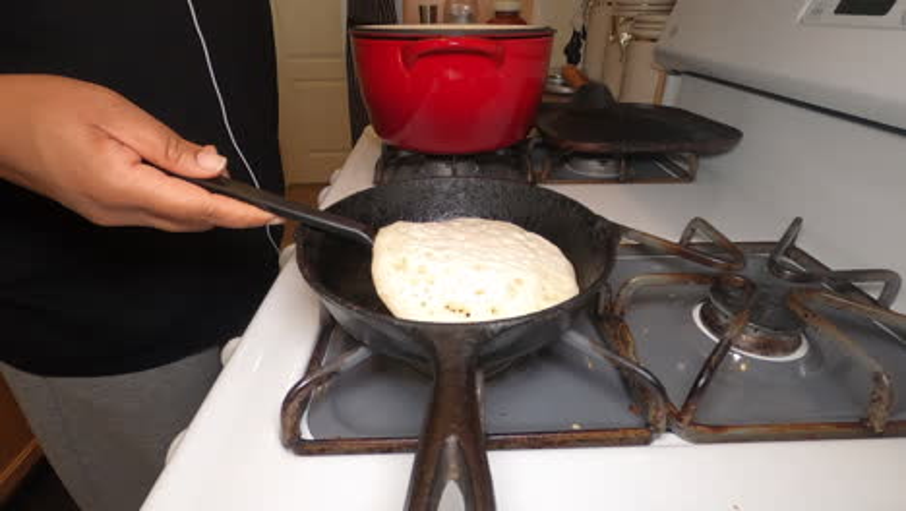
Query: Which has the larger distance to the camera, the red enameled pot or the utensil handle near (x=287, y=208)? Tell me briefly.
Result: The farther one is the red enameled pot.
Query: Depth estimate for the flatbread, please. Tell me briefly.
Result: Roughly 20.3 inches.
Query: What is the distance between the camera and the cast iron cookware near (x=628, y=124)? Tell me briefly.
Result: Maybe 33.7 inches.
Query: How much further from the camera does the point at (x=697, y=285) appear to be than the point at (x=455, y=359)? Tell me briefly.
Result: by 7.8 inches
